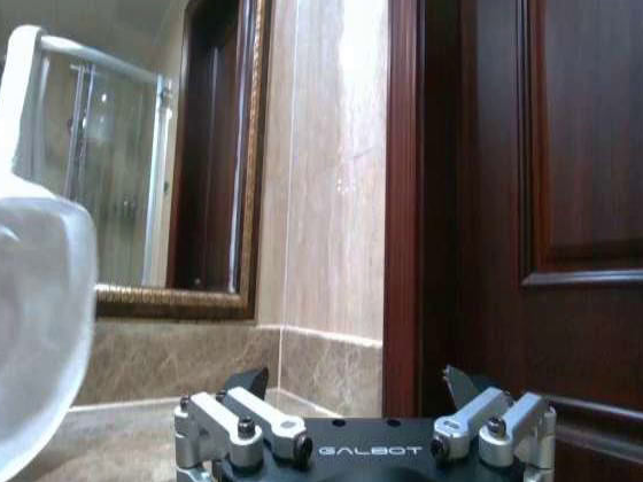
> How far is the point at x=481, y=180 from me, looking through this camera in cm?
The estimated depth of the point at x=481, y=180 from the camera is 64.2 cm.
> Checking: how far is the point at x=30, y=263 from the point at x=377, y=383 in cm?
distance from the point at x=30, y=263 to the point at x=377, y=383 is roughly 50.2 cm
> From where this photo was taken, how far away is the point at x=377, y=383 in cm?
In camera coordinates, the point at x=377, y=383 has a depth of 64.8 cm.
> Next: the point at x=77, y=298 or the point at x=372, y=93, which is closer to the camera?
Of the point at x=372, y=93 and the point at x=77, y=298, the one nearer the lens is the point at x=77, y=298.
